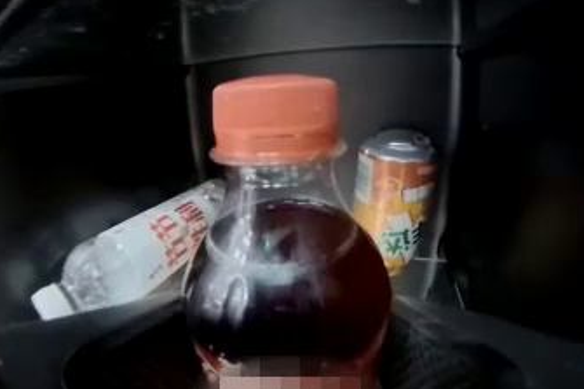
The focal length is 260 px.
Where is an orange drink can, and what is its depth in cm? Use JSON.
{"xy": [394, 192], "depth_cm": 19.6}
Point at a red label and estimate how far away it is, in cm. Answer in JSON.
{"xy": [133, 253], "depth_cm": 18.6}
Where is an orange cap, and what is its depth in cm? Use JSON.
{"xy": [276, 121], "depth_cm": 5.6}
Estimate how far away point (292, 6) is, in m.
0.24
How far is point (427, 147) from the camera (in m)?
0.20
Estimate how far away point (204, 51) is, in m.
0.28
